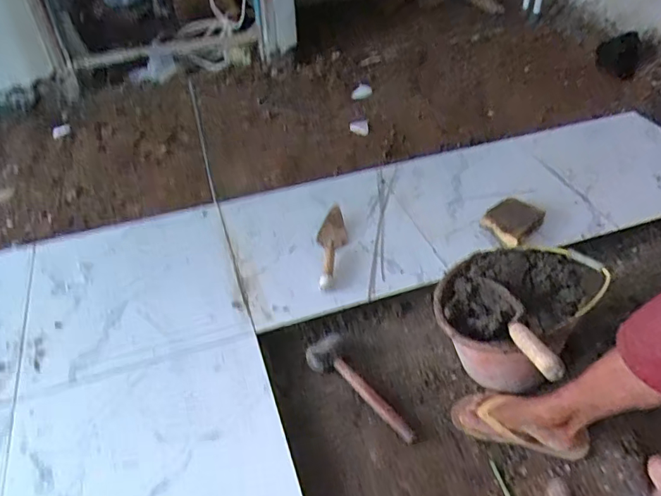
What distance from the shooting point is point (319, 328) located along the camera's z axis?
45.65 inches

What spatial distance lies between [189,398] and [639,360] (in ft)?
2.569

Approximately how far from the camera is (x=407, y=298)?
1.224 meters

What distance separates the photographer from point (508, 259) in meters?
1.043

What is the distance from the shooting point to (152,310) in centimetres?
114.2

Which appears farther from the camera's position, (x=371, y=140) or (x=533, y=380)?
(x=371, y=140)

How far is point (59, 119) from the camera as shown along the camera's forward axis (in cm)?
213.1

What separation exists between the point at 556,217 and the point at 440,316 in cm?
59.0

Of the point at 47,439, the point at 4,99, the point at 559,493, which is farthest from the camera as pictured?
the point at 4,99

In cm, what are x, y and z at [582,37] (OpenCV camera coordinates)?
(104.6, -87.4, 210.6)

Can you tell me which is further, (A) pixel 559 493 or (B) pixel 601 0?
(B) pixel 601 0

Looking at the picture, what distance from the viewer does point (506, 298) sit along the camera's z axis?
0.972 m

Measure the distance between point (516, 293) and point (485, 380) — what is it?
0.196m

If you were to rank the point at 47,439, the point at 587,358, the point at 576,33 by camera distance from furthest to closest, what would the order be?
the point at 576,33
the point at 587,358
the point at 47,439

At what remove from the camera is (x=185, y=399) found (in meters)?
1.004

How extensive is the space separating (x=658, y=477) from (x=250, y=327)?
2.858 ft

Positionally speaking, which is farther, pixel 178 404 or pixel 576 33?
pixel 576 33

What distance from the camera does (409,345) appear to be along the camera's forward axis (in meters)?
1.144

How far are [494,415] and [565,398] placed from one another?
0.549 ft

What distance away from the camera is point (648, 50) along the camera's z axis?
6.731ft

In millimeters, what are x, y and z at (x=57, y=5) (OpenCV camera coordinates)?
(-880, -783, 1634)

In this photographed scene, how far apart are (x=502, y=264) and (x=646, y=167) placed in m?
0.806

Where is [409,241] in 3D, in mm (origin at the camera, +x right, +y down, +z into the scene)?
(208, -16, 1333)
